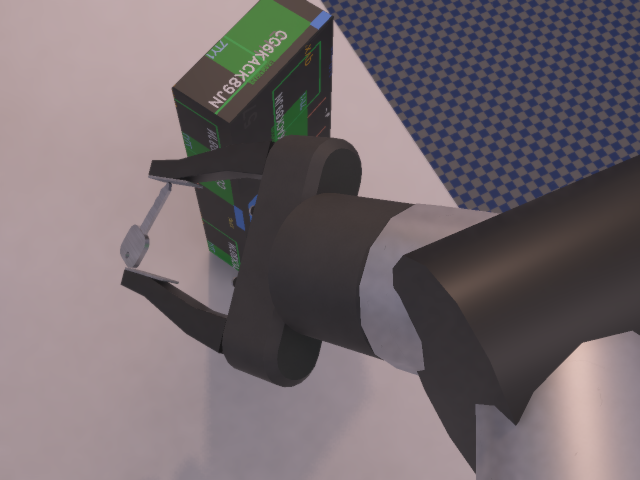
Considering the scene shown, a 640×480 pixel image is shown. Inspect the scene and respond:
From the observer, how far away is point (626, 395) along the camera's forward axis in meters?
0.251

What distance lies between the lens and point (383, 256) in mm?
332

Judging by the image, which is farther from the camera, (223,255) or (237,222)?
(223,255)

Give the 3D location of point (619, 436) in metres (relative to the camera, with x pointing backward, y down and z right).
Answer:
(-0.243, 0.052, 0.080)

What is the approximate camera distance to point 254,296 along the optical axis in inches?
15.90

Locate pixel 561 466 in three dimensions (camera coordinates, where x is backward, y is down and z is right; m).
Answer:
(-0.241, 0.060, 0.064)

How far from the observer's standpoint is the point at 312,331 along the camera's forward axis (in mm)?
375

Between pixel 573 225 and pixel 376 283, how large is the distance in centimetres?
7.9

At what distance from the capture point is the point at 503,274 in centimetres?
27.0

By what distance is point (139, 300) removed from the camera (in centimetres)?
64.3

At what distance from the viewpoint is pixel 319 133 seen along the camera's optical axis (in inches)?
23.41

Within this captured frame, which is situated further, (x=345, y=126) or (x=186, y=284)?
(x=345, y=126)

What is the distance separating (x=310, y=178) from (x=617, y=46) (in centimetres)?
133.8

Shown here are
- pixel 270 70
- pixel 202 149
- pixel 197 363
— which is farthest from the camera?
pixel 197 363

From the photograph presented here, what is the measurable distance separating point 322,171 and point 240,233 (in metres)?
0.203

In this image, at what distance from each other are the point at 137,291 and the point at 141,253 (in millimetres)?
24

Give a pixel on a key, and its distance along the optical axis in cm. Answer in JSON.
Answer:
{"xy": [138, 234], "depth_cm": 51.0}

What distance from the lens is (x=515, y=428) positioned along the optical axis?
0.257 m
